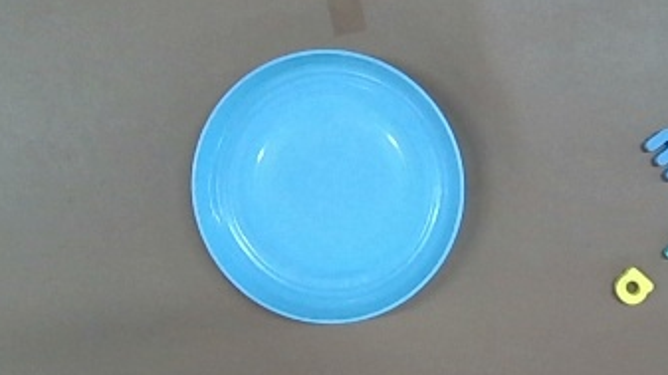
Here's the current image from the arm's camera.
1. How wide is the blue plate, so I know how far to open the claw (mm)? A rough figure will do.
Around 196 mm across.
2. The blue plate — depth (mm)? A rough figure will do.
That's 574 mm.
